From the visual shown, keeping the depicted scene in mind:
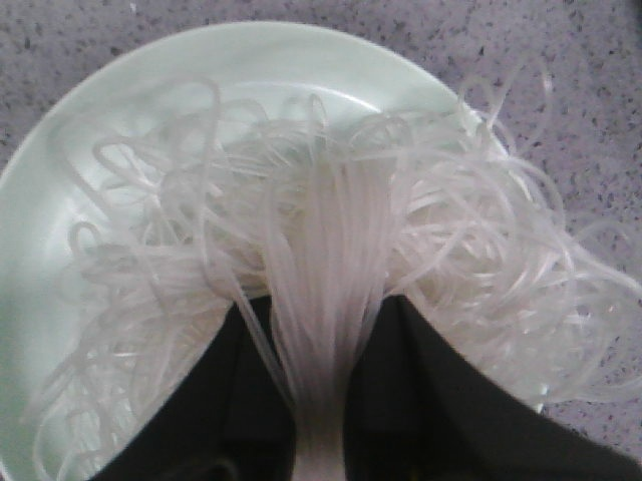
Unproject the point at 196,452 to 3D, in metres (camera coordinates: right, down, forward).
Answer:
(-0.017, 0.031, 0.065)

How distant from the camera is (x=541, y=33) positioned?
0.192 metres

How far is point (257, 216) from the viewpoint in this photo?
131 millimetres

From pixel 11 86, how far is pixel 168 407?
0.453 feet

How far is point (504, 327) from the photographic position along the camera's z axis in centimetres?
14.8

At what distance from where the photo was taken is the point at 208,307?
14.2 cm

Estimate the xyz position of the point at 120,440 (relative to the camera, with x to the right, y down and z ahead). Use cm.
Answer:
(-6.0, 6.6, 14.8)

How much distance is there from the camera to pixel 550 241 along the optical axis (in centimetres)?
15.5

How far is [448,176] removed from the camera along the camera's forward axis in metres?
0.148

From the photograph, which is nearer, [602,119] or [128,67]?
[128,67]

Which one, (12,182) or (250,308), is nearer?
(250,308)

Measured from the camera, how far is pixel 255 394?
7.9 centimetres

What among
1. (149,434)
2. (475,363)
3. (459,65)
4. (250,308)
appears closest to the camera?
(149,434)

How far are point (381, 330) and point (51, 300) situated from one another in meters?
0.111

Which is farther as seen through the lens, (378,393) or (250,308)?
(250,308)

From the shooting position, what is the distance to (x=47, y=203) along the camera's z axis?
15.3 centimetres

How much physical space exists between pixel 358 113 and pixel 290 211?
0.211ft

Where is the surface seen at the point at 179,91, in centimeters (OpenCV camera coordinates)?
(-4.6, -4.1, 16.0)

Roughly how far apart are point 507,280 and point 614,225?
0.075 m

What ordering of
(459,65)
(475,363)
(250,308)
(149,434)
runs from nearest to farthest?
(149,434), (250,308), (475,363), (459,65)

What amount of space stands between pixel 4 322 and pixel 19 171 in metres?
0.045

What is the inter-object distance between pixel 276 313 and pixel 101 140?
9.1cm

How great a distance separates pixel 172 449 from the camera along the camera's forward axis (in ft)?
0.216
